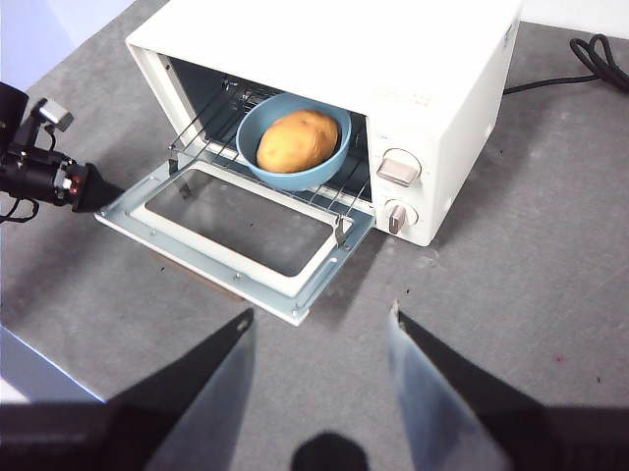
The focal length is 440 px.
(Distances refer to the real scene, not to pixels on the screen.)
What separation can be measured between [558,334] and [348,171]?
27.9 centimetres

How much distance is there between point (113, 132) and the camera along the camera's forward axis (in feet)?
2.326

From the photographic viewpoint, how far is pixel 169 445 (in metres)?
0.072

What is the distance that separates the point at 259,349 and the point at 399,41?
340 millimetres

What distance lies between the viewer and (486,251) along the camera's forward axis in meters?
0.509

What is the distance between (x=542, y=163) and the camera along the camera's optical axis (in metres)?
0.567

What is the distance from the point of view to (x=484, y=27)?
40.6 centimetres

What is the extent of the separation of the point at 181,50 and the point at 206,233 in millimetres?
225

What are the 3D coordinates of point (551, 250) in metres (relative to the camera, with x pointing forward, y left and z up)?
(0.499, -0.257, -0.019)

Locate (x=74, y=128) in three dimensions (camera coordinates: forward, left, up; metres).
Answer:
(0.729, 0.406, 0.174)

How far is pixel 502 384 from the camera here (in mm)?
89

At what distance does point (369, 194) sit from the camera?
51.1 cm

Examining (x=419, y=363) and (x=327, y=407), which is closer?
(x=419, y=363)

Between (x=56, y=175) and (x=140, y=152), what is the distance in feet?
0.605

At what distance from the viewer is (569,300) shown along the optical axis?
0.465 meters

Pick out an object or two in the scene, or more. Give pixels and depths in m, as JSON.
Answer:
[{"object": "oven", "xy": [393, 70], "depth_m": 0.386}, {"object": "blue bowl", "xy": [292, 178], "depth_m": 0.426}, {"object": "potato", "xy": [296, 140], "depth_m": 0.447}]

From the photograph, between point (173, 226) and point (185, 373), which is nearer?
point (185, 373)

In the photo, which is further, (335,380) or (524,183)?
(524,183)
